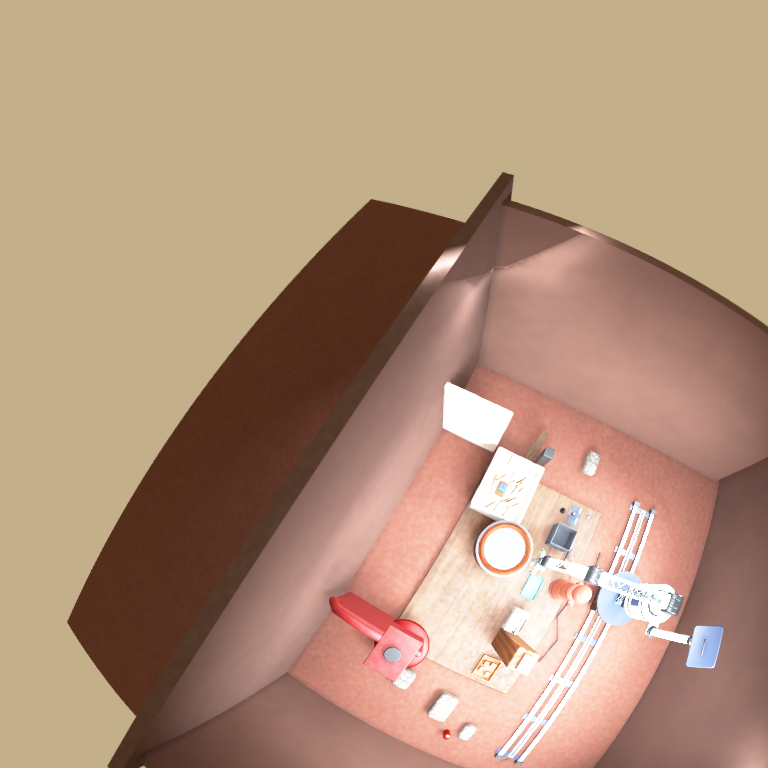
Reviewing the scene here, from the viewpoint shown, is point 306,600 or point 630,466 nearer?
point 306,600

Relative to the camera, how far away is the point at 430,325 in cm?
174.1

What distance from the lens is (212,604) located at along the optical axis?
3.518ft

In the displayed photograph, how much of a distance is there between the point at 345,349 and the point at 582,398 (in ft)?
8.527

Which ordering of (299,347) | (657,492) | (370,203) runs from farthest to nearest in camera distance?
1. (370,203)
2. (299,347)
3. (657,492)

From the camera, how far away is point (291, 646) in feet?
7.208

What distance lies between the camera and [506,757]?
186.1 centimetres

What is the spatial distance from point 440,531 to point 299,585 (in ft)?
5.432

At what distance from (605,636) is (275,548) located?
10.342 ft

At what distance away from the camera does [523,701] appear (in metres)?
2.144

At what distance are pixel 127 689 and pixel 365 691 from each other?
9.918 ft

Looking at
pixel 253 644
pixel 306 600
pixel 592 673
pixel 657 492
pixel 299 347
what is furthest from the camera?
pixel 299 347

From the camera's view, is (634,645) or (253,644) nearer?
(253,644)

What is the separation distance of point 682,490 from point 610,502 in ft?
3.120

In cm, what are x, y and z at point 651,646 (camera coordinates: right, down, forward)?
(256.6, 251.8, 210.3)

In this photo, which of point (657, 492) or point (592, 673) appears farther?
point (657, 492)

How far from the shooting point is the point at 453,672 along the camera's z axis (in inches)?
94.35

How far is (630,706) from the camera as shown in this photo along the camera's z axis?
6.042 ft

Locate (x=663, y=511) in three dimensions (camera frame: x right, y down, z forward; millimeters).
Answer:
(2819, 1286, 2702)

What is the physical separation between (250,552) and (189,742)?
4.865ft

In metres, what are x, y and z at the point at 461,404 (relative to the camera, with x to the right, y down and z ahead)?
(0.609, 0.161, 2.783)

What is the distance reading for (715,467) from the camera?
99.88 inches

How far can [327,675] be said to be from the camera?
8.189 feet
